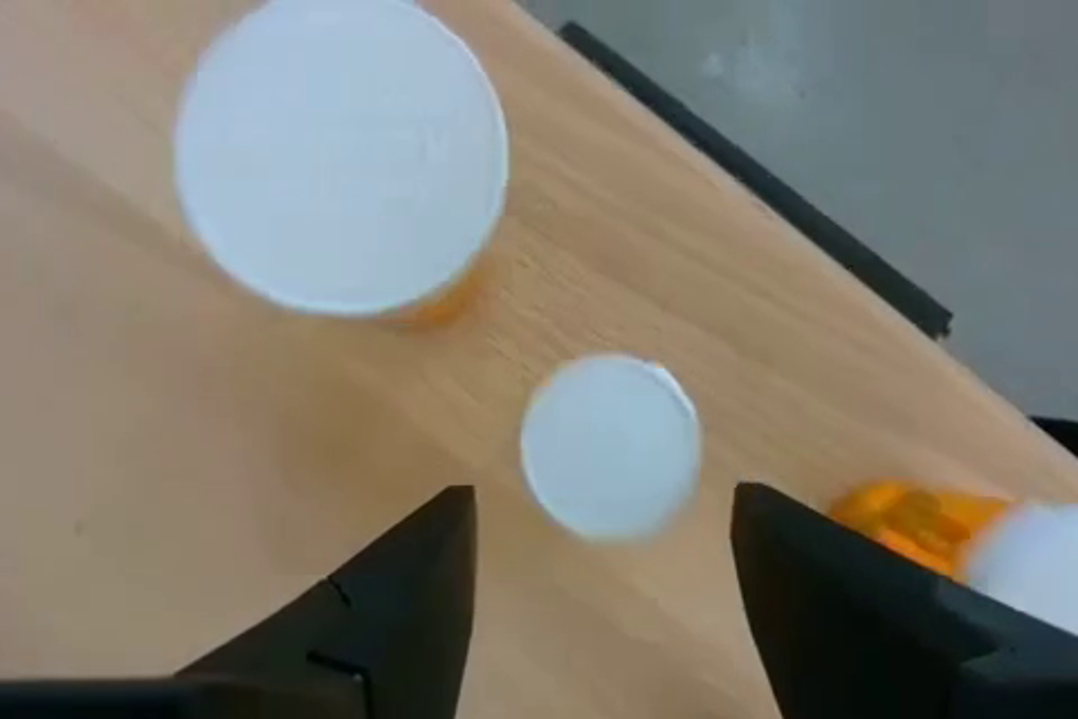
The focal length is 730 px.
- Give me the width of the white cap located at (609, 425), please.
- 1.0 inches
